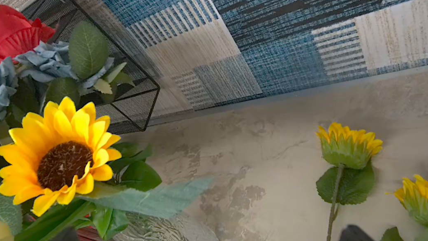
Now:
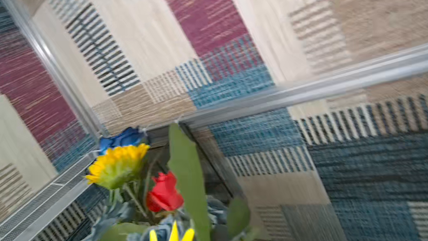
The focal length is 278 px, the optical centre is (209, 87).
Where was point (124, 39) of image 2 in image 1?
out of view
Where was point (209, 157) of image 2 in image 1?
[107, 32]
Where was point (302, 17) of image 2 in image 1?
out of view
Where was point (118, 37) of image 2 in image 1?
out of view
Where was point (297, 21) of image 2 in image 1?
out of view
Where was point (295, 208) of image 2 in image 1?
[207, 67]
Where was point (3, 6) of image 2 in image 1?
out of view
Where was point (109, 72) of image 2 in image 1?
out of view
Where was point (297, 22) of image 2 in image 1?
out of view
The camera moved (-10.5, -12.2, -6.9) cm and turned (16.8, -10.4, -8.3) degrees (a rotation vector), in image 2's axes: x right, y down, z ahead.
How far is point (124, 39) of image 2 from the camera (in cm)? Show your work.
Match in image 1: out of view, so can't triangulate
Estimated depth ≈ 67.8 cm
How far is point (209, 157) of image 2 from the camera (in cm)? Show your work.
Match in image 1: (107, 32)
Lens distortion: small, but non-square pixels can throw off triangulation
Estimated depth ≈ 73.4 cm
